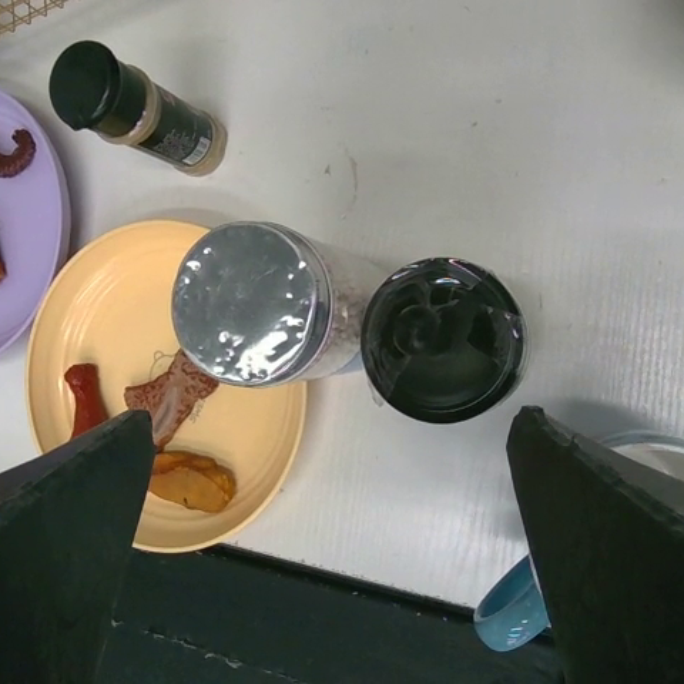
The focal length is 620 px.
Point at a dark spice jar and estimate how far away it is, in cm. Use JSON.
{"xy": [106, 99], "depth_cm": 28.5}
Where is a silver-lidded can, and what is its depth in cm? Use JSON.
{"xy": [270, 295], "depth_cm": 20.7}
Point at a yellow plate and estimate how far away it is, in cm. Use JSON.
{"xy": [101, 324], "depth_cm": 40.7}
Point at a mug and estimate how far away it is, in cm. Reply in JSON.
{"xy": [509, 616], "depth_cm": 24.2}
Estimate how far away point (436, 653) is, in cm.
34.3
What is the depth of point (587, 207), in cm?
31.3
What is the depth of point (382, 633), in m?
0.353
